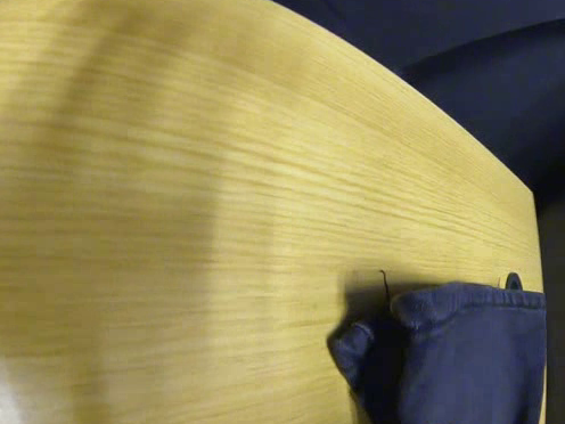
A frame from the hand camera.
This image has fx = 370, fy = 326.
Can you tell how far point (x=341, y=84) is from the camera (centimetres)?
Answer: 14.4 cm.
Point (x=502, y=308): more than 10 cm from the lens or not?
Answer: Yes.
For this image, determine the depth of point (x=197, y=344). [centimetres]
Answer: 8.3 cm.
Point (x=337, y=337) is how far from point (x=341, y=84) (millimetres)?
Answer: 111 mm.
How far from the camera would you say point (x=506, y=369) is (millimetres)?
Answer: 160 mm.
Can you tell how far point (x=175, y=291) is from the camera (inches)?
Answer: 3.3 in.
